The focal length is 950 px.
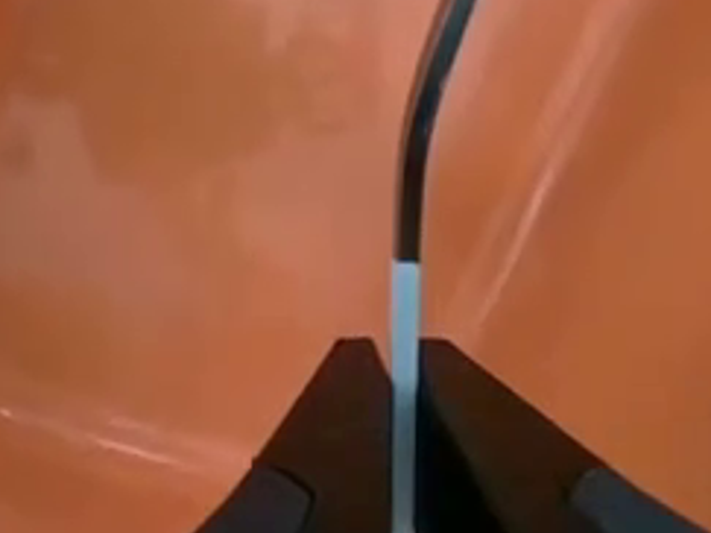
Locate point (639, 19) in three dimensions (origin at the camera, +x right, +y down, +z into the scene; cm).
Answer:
(5.6, -4.9, 19.3)

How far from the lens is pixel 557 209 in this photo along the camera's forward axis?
7.92 inches

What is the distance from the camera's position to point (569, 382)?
18.3cm

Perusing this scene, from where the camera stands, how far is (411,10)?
18.8 cm

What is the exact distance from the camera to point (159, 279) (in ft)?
0.638

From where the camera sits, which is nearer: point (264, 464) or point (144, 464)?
point (264, 464)

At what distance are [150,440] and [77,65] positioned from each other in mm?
81

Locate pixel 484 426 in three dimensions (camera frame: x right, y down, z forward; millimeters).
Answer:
(11, 14, 85)

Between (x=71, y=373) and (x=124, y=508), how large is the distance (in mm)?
30

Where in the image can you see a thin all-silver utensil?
(457, 7)

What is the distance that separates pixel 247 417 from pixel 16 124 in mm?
79

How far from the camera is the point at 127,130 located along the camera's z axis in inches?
7.21

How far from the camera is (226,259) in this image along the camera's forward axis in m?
0.196

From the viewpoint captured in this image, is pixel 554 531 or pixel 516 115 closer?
pixel 554 531

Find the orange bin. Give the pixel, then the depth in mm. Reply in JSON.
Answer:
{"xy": [153, 159], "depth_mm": 186}

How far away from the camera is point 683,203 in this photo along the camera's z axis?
170 mm

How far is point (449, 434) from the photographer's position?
3.27 inches

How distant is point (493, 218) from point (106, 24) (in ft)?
0.291

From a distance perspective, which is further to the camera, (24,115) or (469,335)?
(469,335)
